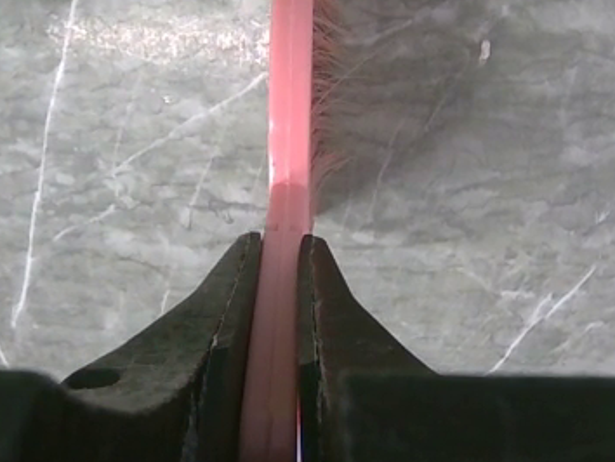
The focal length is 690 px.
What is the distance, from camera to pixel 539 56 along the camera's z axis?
0.234 metres

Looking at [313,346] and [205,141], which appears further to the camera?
[205,141]

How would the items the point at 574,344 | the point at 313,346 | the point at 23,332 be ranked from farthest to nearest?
1. the point at 23,332
2. the point at 574,344
3. the point at 313,346

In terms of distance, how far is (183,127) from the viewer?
288mm

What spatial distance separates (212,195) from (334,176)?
5.8cm

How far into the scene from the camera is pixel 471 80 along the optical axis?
24.5 cm

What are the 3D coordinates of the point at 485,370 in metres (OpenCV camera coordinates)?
(0.081, 0.063, 0.317)

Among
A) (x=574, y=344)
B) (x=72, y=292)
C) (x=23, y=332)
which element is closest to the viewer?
(x=574, y=344)

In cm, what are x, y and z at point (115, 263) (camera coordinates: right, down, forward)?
(-9.5, 1.5, 34.1)

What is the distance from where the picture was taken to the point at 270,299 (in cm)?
11.5

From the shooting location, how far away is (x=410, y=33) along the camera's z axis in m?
0.241

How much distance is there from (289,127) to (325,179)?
132 mm

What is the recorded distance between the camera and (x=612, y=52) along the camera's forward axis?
0.227 meters

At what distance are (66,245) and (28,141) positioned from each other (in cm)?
5.8

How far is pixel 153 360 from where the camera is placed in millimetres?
80

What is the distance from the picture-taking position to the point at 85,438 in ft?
0.129

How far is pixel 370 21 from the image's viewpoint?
24.2cm

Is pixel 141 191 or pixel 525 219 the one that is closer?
pixel 525 219

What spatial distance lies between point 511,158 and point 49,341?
0.891ft

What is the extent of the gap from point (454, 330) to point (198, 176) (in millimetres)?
132

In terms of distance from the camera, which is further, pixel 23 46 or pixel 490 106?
pixel 23 46

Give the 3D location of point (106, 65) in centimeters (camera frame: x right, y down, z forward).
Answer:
(-8.4, -7.0, 28.1)

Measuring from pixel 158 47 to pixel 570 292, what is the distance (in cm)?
19.5
